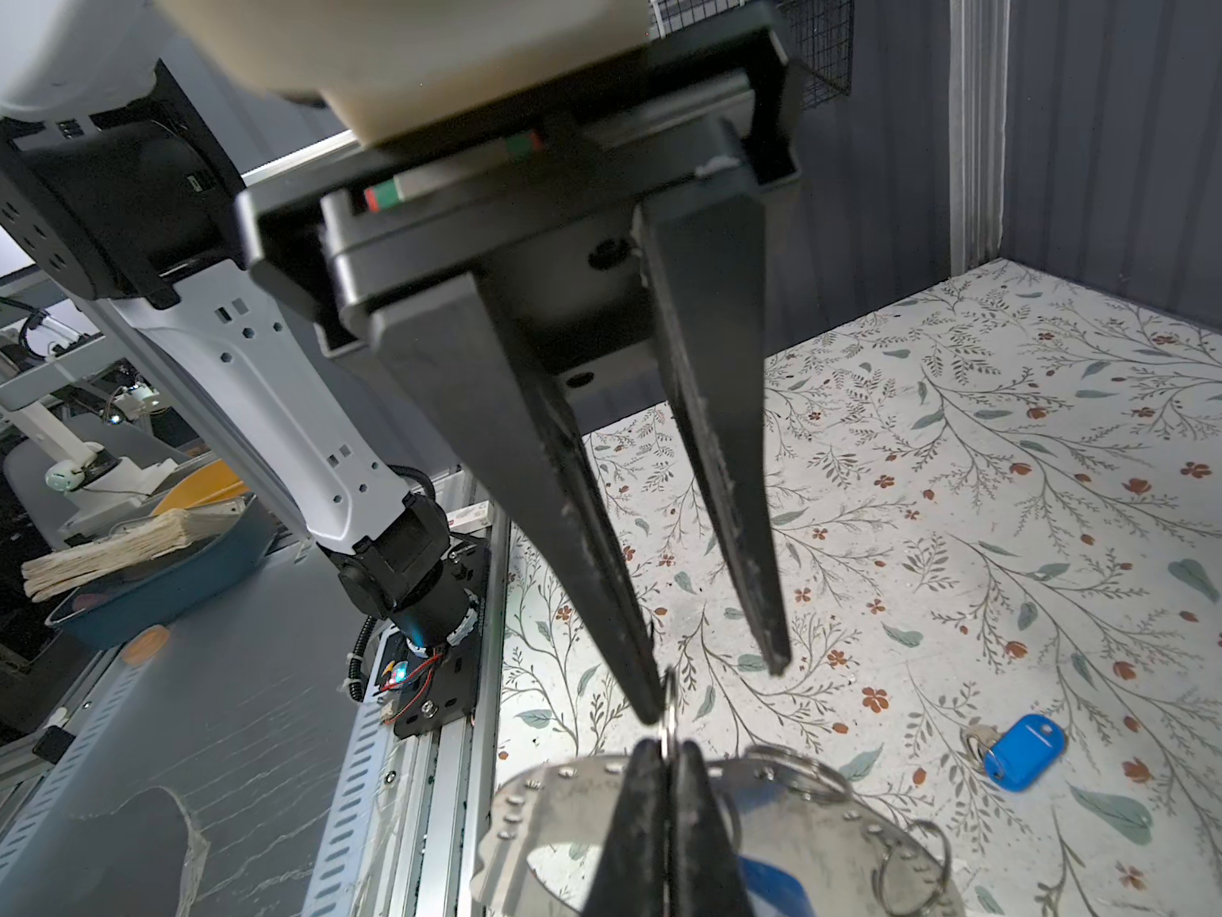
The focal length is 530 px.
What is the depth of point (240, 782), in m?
0.460
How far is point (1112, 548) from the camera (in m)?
0.369
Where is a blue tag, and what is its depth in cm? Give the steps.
Pixel: (1033, 742)
Edge pixels: (994, 782), (1054, 722)
Size in pixels = √((1054 - 994)² + (782 - 722)²) = 85 px
True size ≈ 4.8 cm
Distance = focal length · true size / size in pixels = 530 · 4.8 / 85 = 29.9 cm
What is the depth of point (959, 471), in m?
0.466
